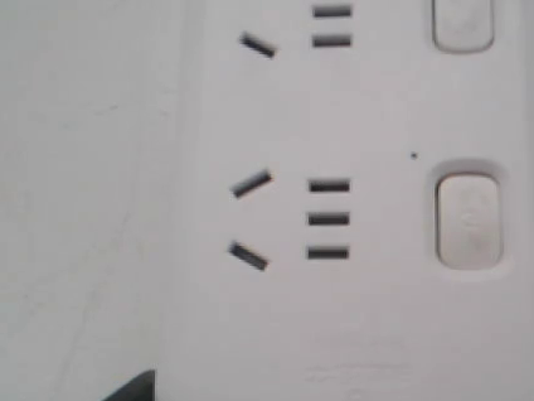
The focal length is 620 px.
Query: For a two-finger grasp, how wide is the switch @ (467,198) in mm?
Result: 11 millimeters.
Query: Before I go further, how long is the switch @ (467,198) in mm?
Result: 17 millimeters.
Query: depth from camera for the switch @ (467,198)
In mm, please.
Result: 111 millimeters.
